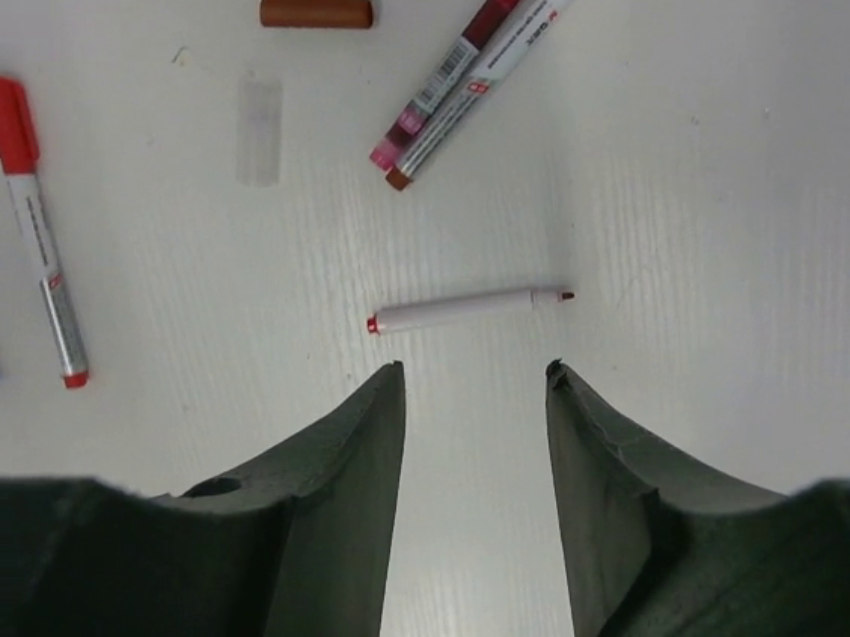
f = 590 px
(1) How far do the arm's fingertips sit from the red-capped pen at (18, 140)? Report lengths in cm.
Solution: Approx. 23.6 centimeters
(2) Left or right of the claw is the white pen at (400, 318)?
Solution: Left
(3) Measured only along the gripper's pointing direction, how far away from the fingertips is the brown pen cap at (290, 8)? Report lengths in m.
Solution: Approx. 0.145 meters
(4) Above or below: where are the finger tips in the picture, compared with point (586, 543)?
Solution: Above
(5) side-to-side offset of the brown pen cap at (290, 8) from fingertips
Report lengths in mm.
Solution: 70 millimeters left
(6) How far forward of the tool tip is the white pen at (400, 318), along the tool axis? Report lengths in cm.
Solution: Approx. 7.3 centimeters
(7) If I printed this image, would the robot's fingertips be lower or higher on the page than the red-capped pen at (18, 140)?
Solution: Lower
